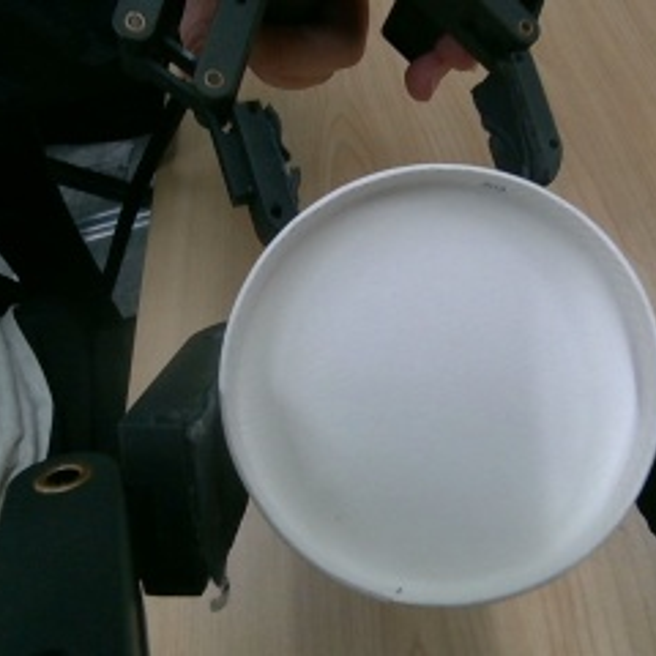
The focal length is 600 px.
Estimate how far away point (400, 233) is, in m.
0.08
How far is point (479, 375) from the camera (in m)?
0.08
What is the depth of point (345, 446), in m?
0.08
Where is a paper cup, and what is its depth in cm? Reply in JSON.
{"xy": [444, 375], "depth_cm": 7.9}
